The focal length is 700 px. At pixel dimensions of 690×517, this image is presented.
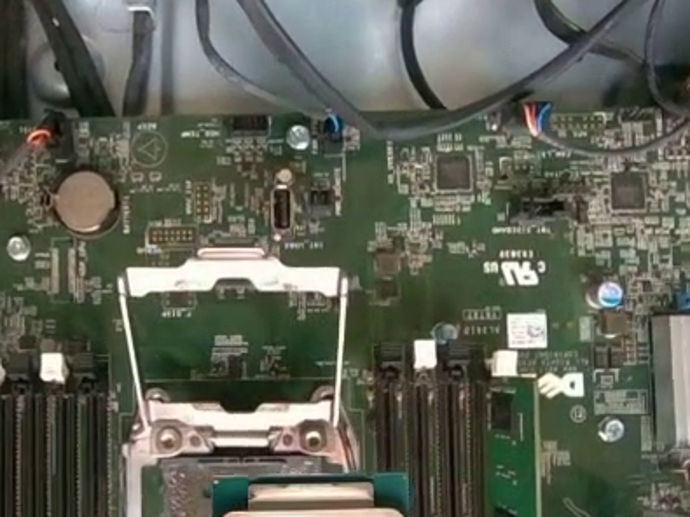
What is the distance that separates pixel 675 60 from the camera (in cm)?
25.9

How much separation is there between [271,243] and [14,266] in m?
0.086

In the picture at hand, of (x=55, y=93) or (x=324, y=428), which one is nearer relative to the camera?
(x=324, y=428)

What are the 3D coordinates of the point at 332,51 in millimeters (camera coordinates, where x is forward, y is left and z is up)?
(254, 5, 74)

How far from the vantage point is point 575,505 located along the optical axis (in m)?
0.228

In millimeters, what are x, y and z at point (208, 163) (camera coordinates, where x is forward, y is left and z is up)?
(232, 46, 32)

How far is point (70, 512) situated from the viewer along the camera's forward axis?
0.689ft

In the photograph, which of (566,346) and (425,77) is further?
(425,77)

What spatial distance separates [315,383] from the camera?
8.87 inches

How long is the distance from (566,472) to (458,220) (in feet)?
0.293

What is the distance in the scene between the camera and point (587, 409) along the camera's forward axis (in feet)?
0.762

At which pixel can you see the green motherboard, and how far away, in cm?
[540,233], 23.9 cm

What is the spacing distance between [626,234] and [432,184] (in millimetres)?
66

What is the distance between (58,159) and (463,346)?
0.484 ft

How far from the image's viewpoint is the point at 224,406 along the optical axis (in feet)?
0.726

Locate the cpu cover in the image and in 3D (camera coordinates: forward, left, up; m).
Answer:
(234, 273), at (0.225, 0.036, -0.005)

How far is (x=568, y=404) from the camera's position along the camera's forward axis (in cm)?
23.2

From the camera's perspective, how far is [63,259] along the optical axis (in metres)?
0.223
